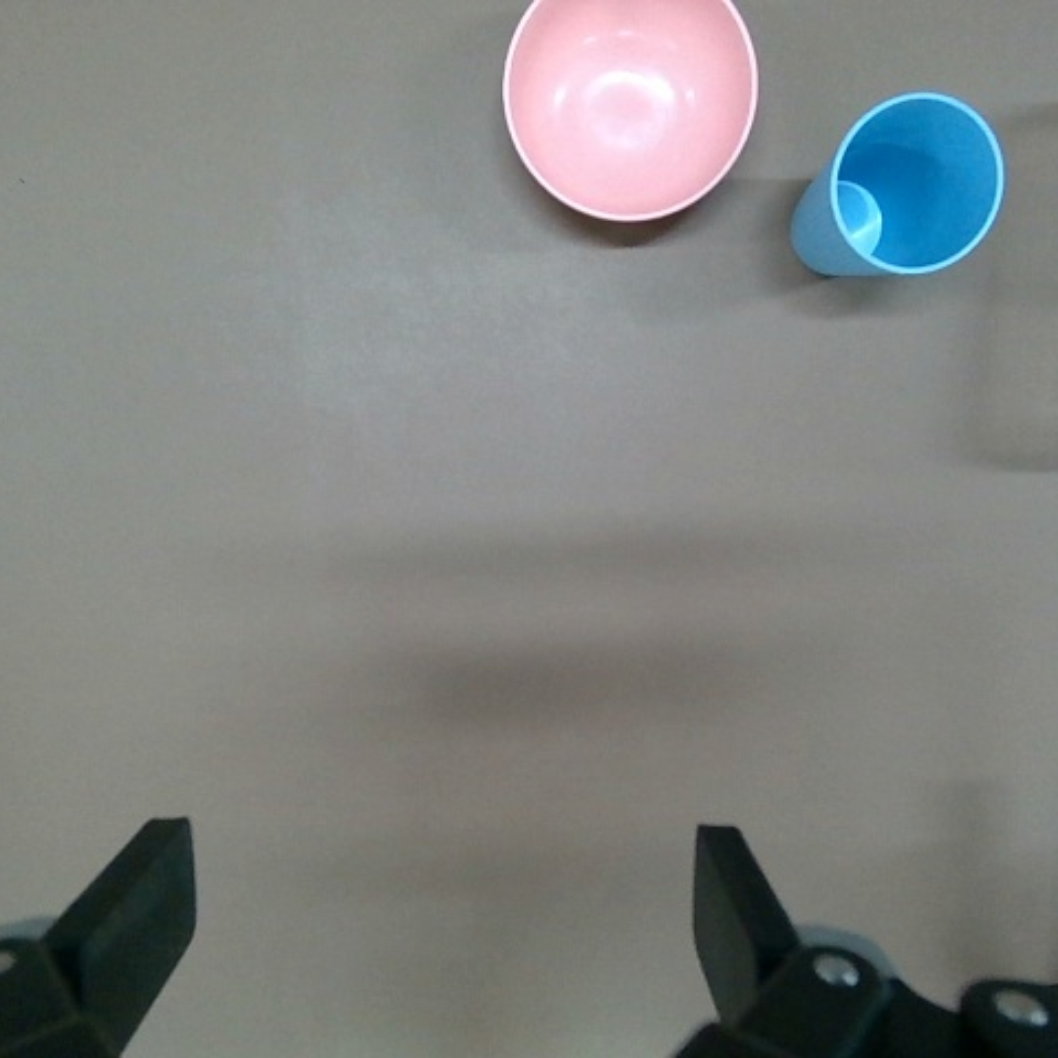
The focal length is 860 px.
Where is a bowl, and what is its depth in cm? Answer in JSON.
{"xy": [627, 93], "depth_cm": 48.8}
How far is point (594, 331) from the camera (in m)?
0.521
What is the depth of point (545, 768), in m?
0.564
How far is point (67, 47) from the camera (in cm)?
49.9
